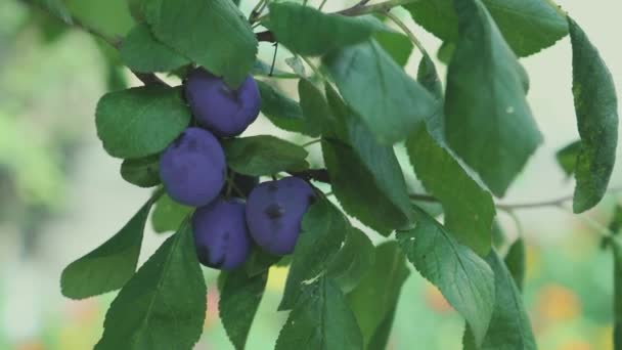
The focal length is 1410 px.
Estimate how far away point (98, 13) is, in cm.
88.7
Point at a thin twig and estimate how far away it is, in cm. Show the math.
Position in the image: (406, 32)
Edges: (387, 11), (427, 54)
Size in pixels = √((427 − 387)² + (54 − 11)²) = 59 px
Actual size ≈ 2.7 cm
Depth = focal length × actual size / size in pixels = 1410 × 2.7 / 59 = 64.5 cm
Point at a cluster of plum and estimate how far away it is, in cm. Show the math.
Position in the image: (211, 173)
Edges: (192, 71), (252, 247)
Size in pixels = √((252 − 192)² + (247 − 71)²) = 186 px
Actual size ≈ 8.4 cm
Depth = focal length × actual size / size in pixels = 1410 × 8.4 / 186 = 63.7 cm
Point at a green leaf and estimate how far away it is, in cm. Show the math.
Position in the image: (449, 174)
Edges: (420, 61), (482, 256)
Size in pixels = √((482 − 420)² + (256 − 61)²) = 205 px
Actual size ≈ 10.0 cm
Depth = focal length × actual size / size in pixels = 1410 × 10.0 / 205 = 68.8 cm
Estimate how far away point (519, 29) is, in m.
0.682
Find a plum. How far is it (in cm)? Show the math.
Position in the image: (193, 168)
Edges: (189, 205), (197, 128)
Size in pixels = √((197 − 189)² + (205 − 128)²) = 77 px
Actual size ≈ 3.5 cm
Depth = focal length × actual size / size in pixels = 1410 × 3.5 / 77 = 64.1 cm
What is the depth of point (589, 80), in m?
0.637
